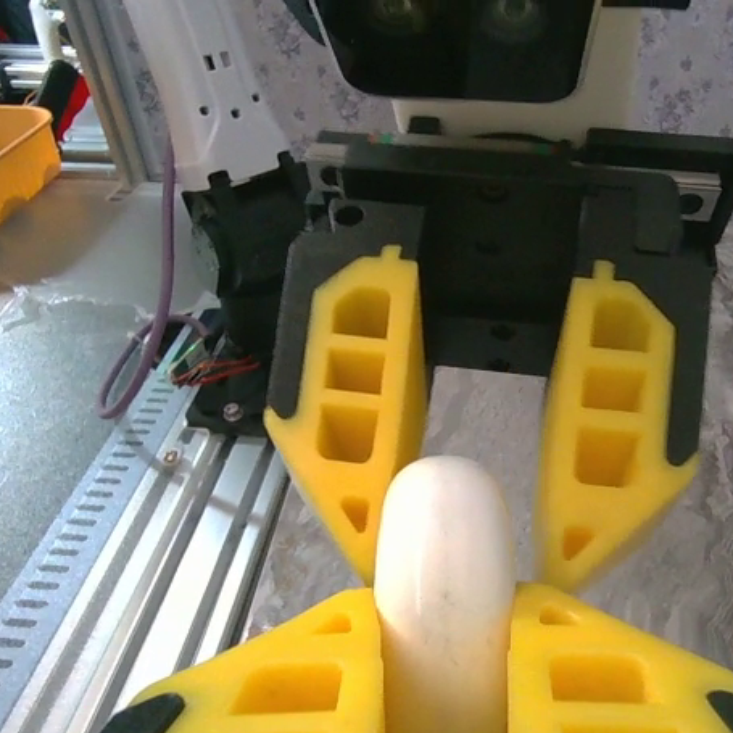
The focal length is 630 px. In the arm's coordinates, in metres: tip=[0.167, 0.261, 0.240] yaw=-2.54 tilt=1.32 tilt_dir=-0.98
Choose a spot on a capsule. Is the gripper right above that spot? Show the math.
Capsule: pixel (438, 596)
Where the gripper would land: (444, 624)
Gap right in the picture ~ -0.002 m
Gap up in the picture ~ -0.007 m (measured parallel to the ground, though from here the point appears above the landing spot)
Picture right, in the arm's axes = (cos(yaw), sin(yaw)) = (cos(-2.54), sin(-2.54)) = (-0.824, -0.566)
Picture up, in the arm's axes = (-sin(yaw), cos(yaw)) = (0.566, -0.824)
Move = gap right * picture right + gap up * picture up = -0.002 * (-0.824, -0.566) + (-0.007) * (0.566, -0.824) = (-0.002, 0.007) m
Goal = tip + move = (0.167, 0.261) + (-0.002, 0.007) = (0.165, 0.268) m
Length of the move = sqrt((-0.002)**2 + 0.007**2) = 0.007 m
Lined up (within 0.02 m)? 0.007 < 0.02, so yes
